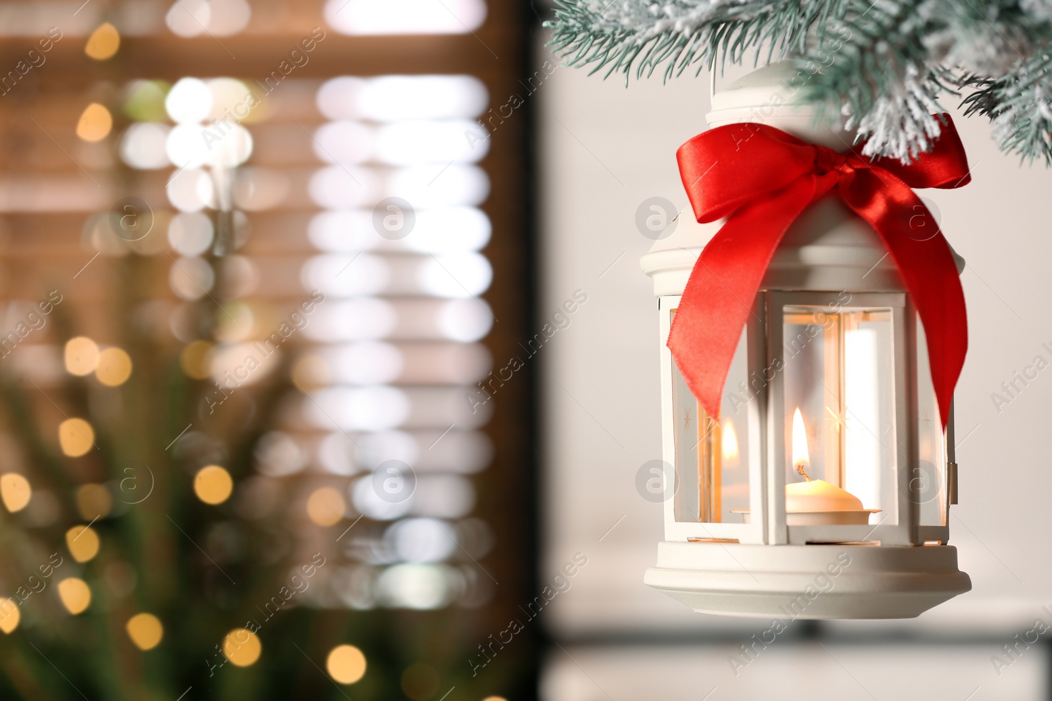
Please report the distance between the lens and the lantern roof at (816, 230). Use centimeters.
around 61.1 centimeters
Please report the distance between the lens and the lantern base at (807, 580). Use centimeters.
around 59.1 centimeters
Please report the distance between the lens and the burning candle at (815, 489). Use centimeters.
around 63.9 centimeters
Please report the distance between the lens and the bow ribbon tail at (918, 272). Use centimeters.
around 60.7 centimeters
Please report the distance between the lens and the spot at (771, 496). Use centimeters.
around 62.0 centimeters
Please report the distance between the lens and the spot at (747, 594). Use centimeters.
around 60.3 centimeters
